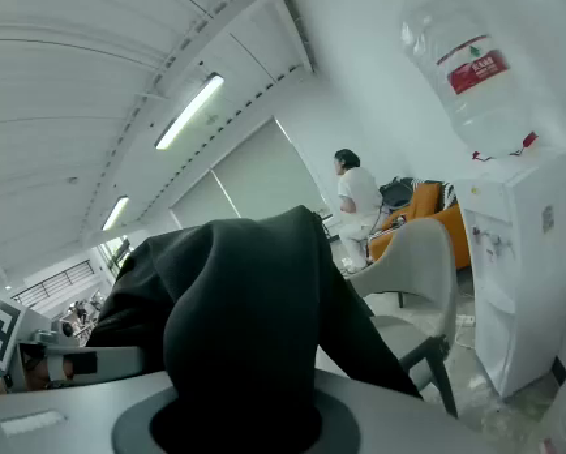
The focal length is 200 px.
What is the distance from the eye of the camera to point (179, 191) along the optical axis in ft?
13.946

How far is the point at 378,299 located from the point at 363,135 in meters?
2.438

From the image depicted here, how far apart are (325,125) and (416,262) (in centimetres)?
304.2

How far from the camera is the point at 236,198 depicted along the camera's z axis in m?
4.090

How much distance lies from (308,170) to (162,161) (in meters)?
2.597

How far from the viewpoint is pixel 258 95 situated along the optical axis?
3.214 meters

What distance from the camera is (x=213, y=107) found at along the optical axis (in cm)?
278.7

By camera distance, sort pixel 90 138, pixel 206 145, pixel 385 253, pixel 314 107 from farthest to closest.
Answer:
pixel 206 145 → pixel 314 107 → pixel 90 138 → pixel 385 253

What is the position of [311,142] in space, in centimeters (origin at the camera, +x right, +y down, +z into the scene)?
(48.5, -139.6, 329.2)

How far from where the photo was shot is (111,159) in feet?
6.909

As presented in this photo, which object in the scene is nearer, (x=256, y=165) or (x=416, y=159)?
(x=416, y=159)

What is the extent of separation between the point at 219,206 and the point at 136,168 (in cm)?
188.5

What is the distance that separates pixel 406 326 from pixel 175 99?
9.720 feet

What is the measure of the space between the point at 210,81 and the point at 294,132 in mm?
1819

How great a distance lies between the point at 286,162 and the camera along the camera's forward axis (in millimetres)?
3624

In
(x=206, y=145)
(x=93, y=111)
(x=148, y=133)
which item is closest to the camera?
(x=93, y=111)

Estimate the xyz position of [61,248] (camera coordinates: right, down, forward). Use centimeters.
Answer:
(-474.2, 24.1, 268.1)

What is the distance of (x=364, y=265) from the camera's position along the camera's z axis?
2047 mm

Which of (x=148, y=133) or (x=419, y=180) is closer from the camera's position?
(x=419, y=180)

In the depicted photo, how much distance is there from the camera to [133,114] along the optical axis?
69.85 inches

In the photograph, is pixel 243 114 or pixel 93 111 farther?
pixel 243 114

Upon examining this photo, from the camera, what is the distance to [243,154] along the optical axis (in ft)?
12.448

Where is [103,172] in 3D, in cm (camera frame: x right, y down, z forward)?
(-257.2, -93.2, 220.8)
